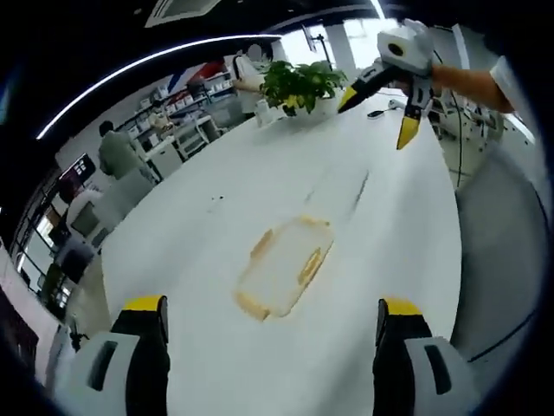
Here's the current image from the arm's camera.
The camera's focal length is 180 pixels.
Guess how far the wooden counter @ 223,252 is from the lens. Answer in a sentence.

I can't answer that: there isn't a wooden counter in the photo.

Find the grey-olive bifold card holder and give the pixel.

I can't tell, because I don't see any grey-olive bifold card holder.

